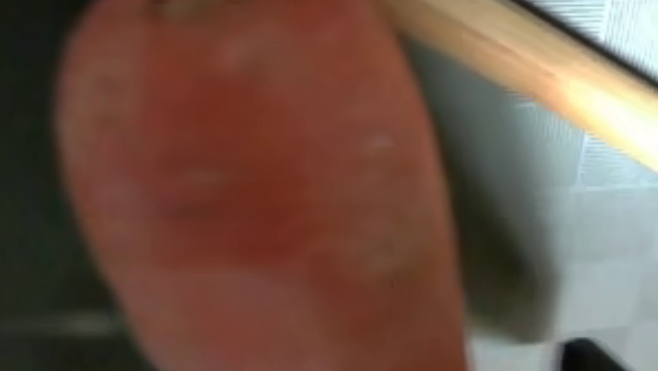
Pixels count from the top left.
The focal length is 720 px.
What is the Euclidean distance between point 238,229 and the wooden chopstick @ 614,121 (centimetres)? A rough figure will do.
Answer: 5 centimetres
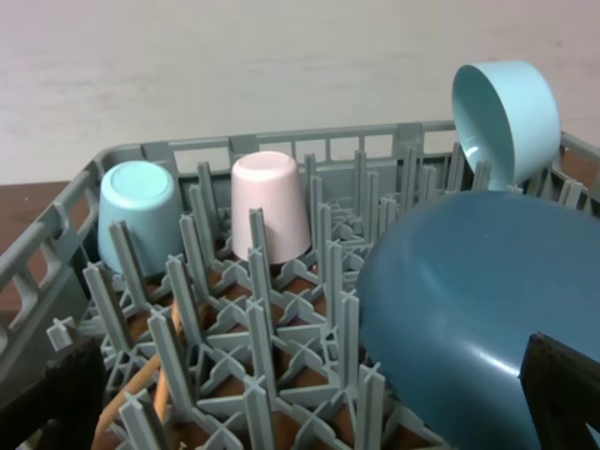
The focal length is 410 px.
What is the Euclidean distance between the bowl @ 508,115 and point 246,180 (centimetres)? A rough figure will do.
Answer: 21 centimetres
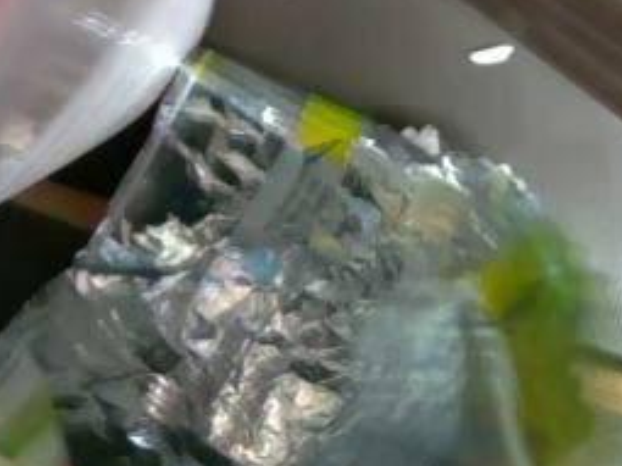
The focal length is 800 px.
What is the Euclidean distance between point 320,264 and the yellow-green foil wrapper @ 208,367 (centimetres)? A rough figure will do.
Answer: 2 centimetres
